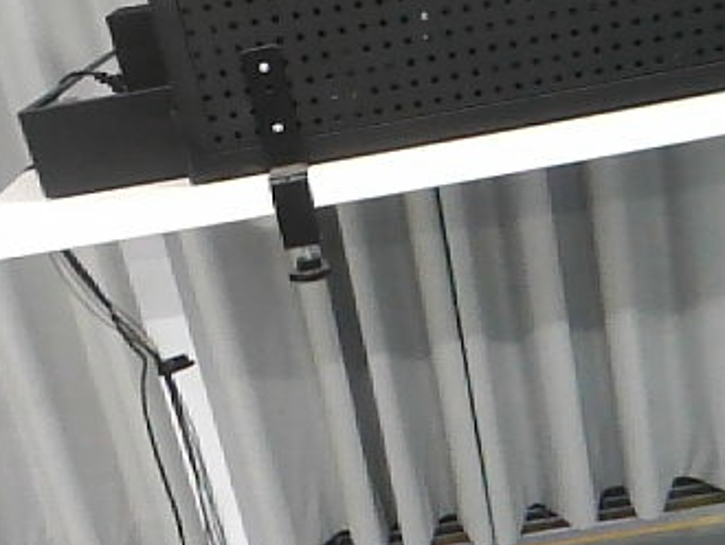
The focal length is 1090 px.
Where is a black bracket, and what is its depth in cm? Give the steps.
Pixel: (266, 69)
Endpoints: (259, 46), (313, 280)
Apparent size = √((313 − 259)² + (280 − 46)²) = 240 px
Physical size ≈ 18.1 cm
Distance from the camera = focal length × physical size / apparent size = 1090 × 18.1 / 240 = 82.2 cm
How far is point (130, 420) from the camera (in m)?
1.712
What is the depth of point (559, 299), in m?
1.640
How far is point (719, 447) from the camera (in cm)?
177.7
